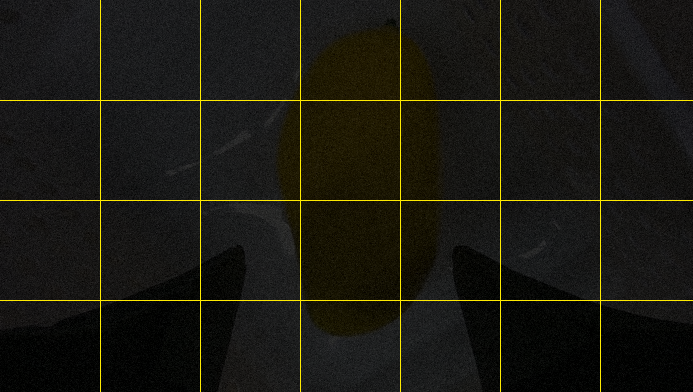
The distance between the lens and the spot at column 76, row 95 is 17 cm.
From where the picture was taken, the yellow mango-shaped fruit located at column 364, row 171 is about 12 cm away.
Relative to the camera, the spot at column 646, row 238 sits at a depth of 13 cm.
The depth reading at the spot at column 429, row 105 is 12 cm.
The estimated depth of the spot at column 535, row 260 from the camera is 17 cm.
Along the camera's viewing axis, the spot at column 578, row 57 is 9 cm out.
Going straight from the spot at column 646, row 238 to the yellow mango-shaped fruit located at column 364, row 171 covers 11 cm.
